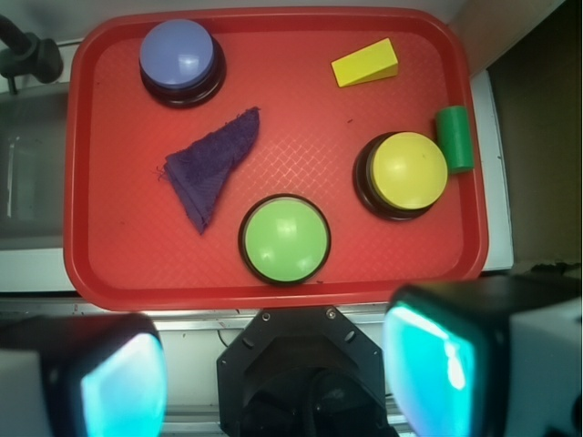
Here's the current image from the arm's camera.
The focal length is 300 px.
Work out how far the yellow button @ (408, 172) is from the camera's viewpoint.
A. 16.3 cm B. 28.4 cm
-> B. 28.4 cm
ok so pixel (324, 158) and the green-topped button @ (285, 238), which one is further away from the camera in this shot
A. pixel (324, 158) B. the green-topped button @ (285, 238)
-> A. pixel (324, 158)
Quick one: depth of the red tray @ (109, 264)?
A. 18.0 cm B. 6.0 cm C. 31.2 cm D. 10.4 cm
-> C. 31.2 cm
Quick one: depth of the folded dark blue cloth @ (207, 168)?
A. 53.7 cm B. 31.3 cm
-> B. 31.3 cm
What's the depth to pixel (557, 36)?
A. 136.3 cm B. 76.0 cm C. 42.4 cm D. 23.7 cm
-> D. 23.7 cm
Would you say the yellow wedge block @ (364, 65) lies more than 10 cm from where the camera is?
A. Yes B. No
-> A. Yes
